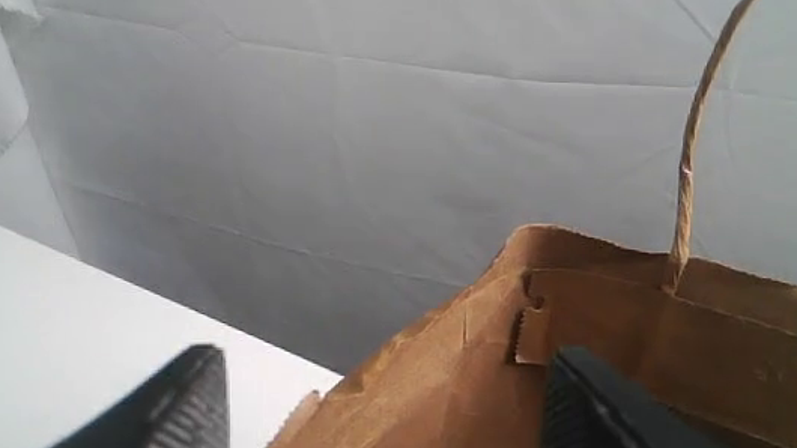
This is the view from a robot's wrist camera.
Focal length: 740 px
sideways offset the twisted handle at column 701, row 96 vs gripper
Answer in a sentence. Seen from the wrist camera, the twisted handle at column 701, row 96 is offset from the fingertips by 9.9 centimeters to the right.
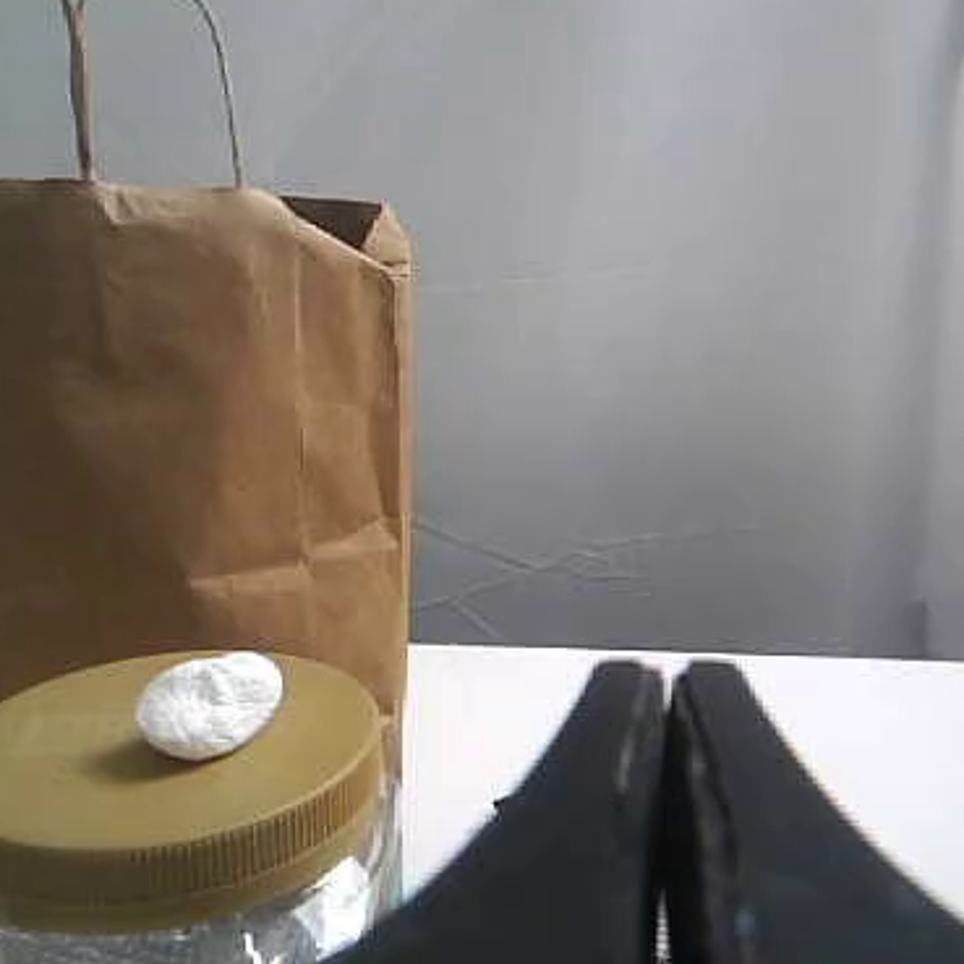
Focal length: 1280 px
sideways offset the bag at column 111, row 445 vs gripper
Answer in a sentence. Seen from the wrist camera, the bag at column 111, row 445 is offset from the fingertips by 17.4 centimeters to the left.
